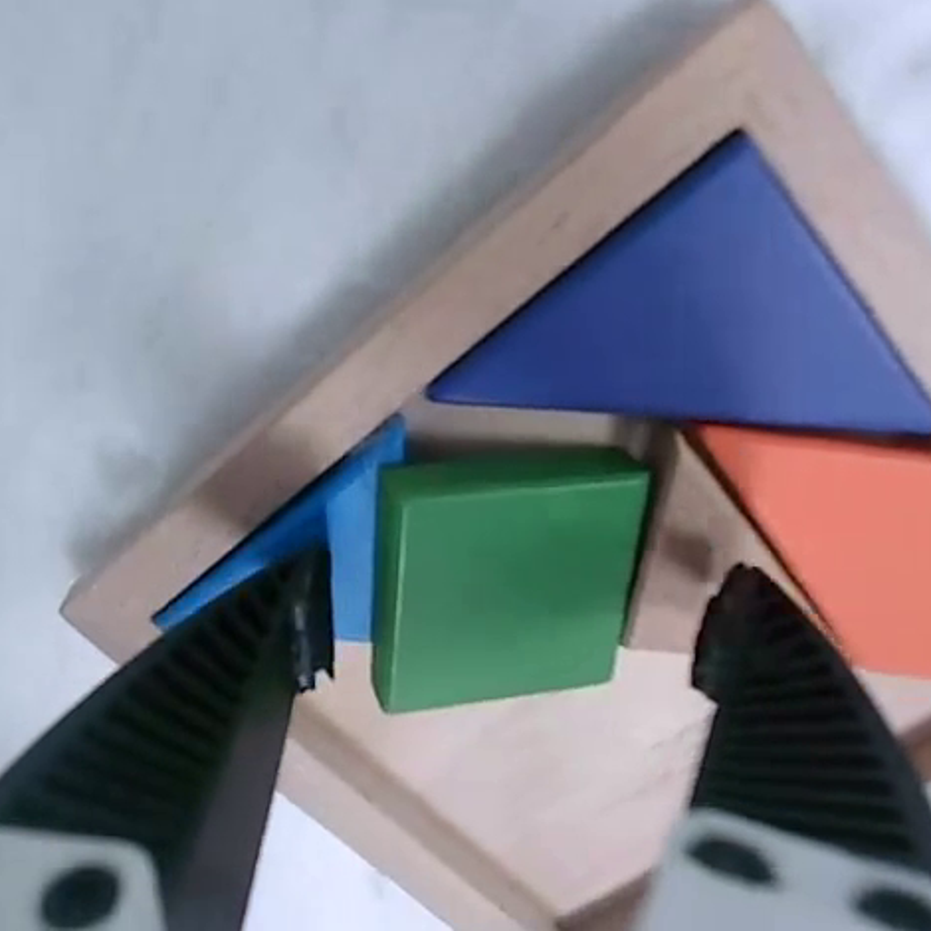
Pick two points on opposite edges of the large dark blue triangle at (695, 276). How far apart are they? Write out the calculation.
Actual size ≈ 3.2 cm
Edges: (685, 419), (705, 156)
Apparent size = sqrt((705 - 685)^2 + (419 - 156)^2) = 264 px
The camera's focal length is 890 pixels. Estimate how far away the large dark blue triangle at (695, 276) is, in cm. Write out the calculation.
Depth = focal length * actual size / apparent size = 890 * 3.2 / 264 = 10.8 cm
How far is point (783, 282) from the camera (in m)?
0.11
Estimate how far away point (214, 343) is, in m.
0.12
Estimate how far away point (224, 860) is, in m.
0.09
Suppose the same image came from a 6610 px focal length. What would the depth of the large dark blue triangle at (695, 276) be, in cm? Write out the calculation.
Depth = focal length * actual size / apparent size = 6610 * 3.2 / 264 = 80.1 cm
